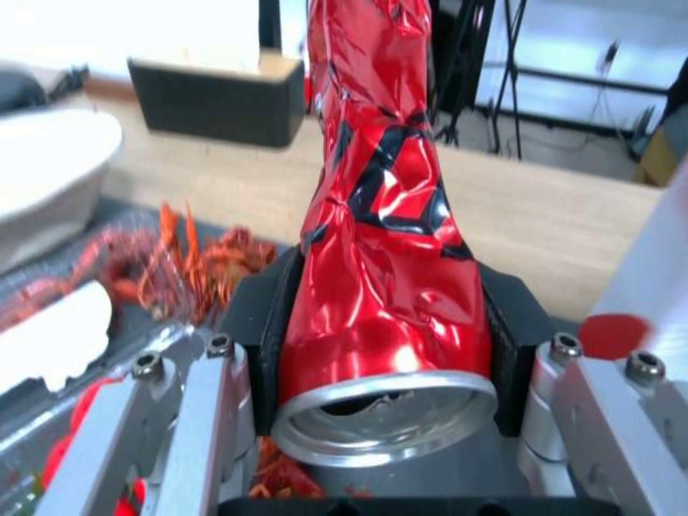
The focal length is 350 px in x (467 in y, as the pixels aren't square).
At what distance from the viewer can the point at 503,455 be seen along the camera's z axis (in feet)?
0.66

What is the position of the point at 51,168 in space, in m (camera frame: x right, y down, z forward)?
(-0.279, -0.063, 0.323)

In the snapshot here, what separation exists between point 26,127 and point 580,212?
1.818 ft

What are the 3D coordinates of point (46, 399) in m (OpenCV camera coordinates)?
(-0.169, 0.060, 0.193)

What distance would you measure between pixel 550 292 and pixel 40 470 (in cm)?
33.4

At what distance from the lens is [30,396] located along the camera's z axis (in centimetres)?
19.2

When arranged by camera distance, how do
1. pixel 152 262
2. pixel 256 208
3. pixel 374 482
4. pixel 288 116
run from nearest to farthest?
pixel 374 482, pixel 152 262, pixel 256 208, pixel 288 116

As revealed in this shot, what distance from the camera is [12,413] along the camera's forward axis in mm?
185

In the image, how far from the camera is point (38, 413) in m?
0.19

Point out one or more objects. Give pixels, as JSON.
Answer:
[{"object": "crushed red aluminium can", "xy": [384, 216]}]

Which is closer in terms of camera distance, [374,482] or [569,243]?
[374,482]

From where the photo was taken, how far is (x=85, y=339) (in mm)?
219

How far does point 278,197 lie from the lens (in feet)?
1.05

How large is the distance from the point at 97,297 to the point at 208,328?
79 millimetres

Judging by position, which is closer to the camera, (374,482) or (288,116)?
(374,482)

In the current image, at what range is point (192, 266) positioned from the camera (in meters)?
0.25

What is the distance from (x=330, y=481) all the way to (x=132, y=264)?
0.605ft

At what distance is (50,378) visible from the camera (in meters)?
0.20
